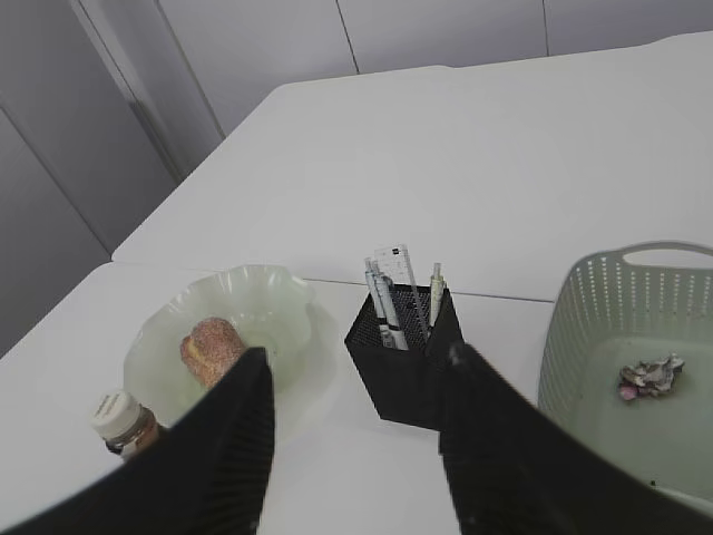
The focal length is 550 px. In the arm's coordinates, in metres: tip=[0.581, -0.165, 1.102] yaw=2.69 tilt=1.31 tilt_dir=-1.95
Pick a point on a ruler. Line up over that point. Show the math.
Ruler: pixel (398, 271)
Spot straight below the gripper: below the picture
Gap right in the picture: about -0.016 m
Gap up in the picture: about 0.274 m
Picture right, in the arm's axes = (cos(yaw), sin(yaw)) = (cos(2.69), sin(2.69)) = (-0.900, 0.436)
Picture up, in the arm's axes = (-sin(yaw), cos(yaw)) = (-0.436, -0.900)
Move = gap right * picture right + gap up * picture up = -0.016 * (-0.900, 0.436) + 0.274 * (-0.436, -0.900) = (-0.105, -0.254) m
Target = tip + move = (0.581, -0.165) + (-0.105, -0.254) = (0.476, -0.419) m
Distance to move = sqrt((-0.105)^2 + (-0.254)^2) = 0.275 m
Lined up before the move (within 0.02 m)? 0.275 >= 0.02, so no
